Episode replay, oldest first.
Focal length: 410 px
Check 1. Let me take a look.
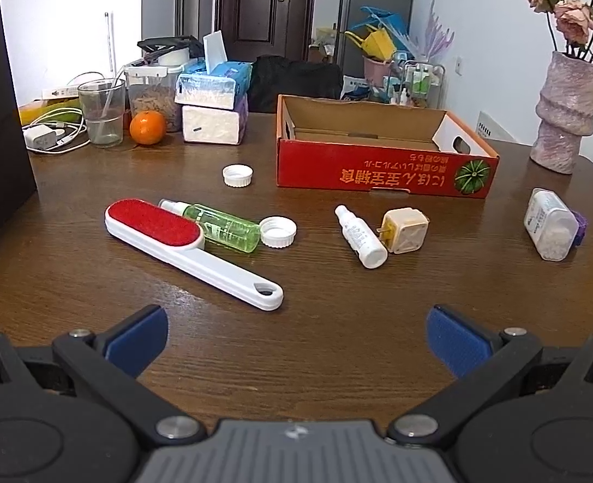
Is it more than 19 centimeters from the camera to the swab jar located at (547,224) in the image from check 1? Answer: Yes
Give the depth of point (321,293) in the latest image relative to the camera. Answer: 39.6 centimeters
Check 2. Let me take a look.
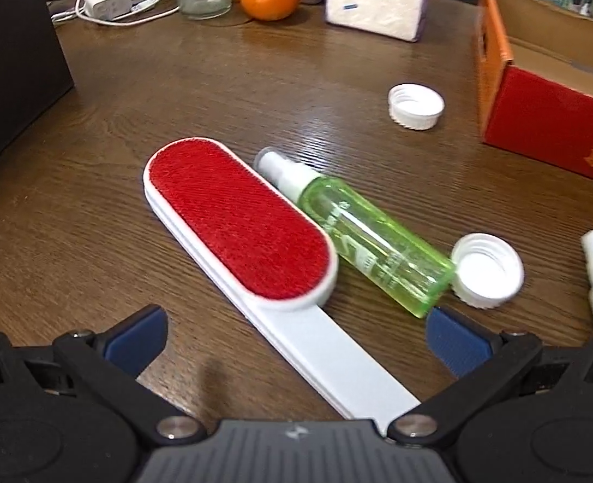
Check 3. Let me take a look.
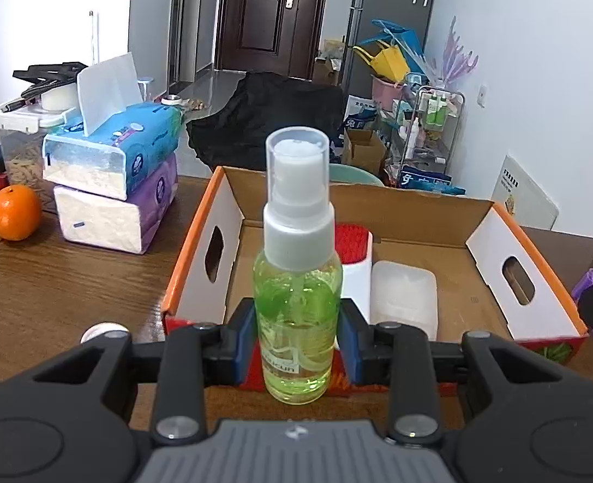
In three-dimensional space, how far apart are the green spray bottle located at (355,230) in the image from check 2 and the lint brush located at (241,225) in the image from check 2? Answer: 5.6 centimeters
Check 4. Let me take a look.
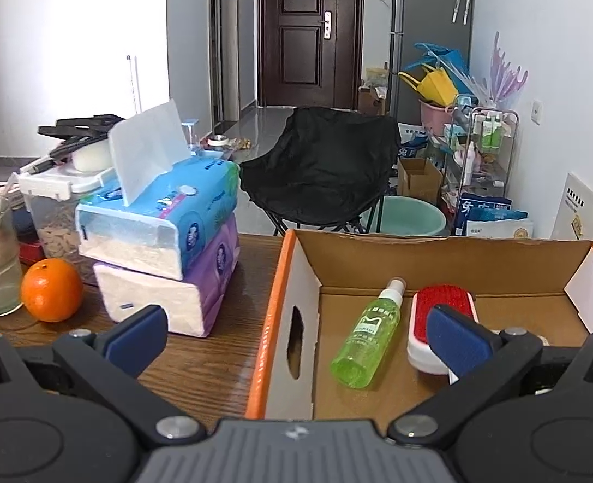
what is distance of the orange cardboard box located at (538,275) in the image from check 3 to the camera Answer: 35.0 centimeters
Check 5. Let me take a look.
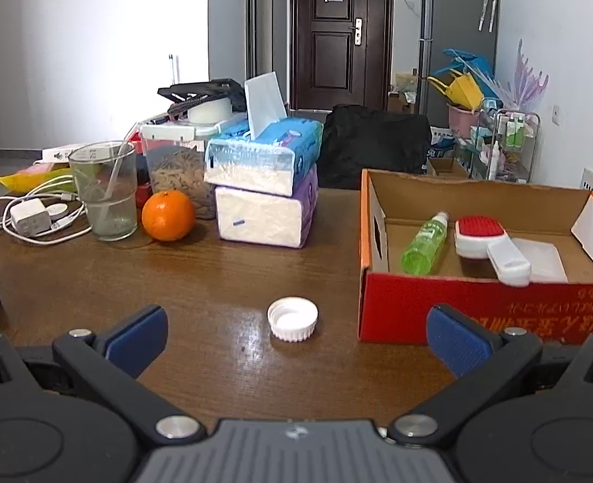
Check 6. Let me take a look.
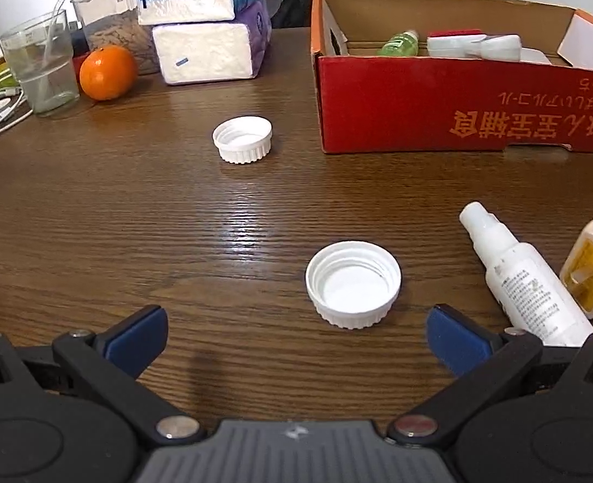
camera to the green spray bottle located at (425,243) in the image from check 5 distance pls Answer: 40.8 centimeters
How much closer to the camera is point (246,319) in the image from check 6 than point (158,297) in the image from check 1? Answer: 18.6 centimeters
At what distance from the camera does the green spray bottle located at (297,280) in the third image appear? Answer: 12.1 centimeters
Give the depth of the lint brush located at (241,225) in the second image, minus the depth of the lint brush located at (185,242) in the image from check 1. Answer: -20.2 centimeters
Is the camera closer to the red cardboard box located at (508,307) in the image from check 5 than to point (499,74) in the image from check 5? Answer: Yes
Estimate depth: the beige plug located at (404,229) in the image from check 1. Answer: 43.5 centimeters
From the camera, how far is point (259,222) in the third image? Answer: 46.3 centimeters
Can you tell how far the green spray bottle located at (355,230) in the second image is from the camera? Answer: 19.9 centimeters
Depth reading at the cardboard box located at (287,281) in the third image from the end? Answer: 31.1 centimeters
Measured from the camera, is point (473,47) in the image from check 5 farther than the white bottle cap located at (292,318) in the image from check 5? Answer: Yes
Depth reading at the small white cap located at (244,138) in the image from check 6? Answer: 27.5 centimeters
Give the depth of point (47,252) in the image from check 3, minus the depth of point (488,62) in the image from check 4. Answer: -168.6 centimeters
